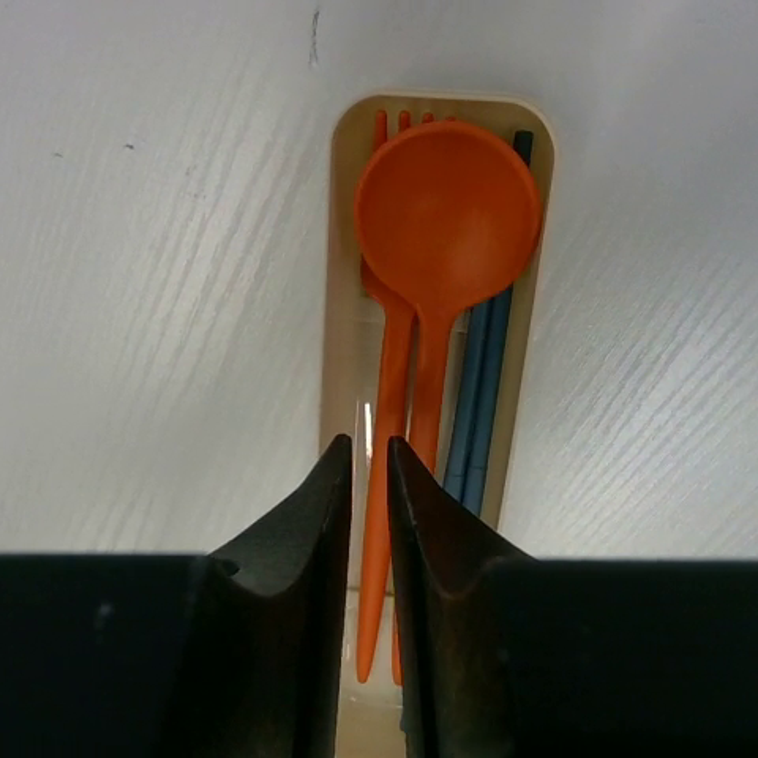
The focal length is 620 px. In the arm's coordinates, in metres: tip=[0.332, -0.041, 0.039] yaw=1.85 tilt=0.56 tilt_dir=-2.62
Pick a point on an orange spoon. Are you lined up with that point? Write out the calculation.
Orange spoon: pixel (447, 201)
Where the gripper would land: (375, 431)
Gap right in the image ≈ 0.017 m
Gap up in the image ≈ 0.060 m
Image right, in the arm's axes = (cos(yaw), sin(yaw)) = (cos(1.85), sin(1.85)) = (-0.276, 0.961)
Image up, in the arm's axes = (-sin(yaw), cos(yaw)) = (-0.961, -0.276)
Move = gap right × image right + gap up × image up = 0.017 × (-0.276, 0.961) + 0.060 × (-0.961, -0.276) = (-0.062, 0.000) m
New position = tip + move = (0.332, -0.041) + (-0.062, 0.000) = (0.270, -0.041) m
Distance to move = √((-0.062)² + 0.000²) = 0.062 m
Lined up (within 0.02 m)? 0.062 ≥ 0.02, so no
